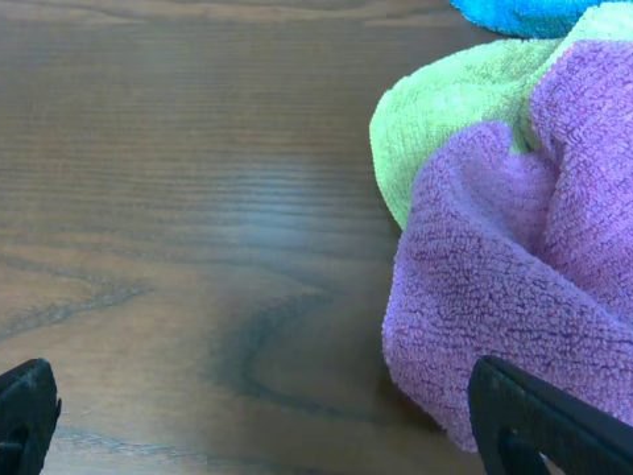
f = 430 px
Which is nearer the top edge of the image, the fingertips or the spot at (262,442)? the fingertips
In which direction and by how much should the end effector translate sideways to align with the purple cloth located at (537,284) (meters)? right 0.080 m
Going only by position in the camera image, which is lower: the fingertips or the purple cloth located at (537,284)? the fingertips
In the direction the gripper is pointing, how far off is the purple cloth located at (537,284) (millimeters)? 34 mm
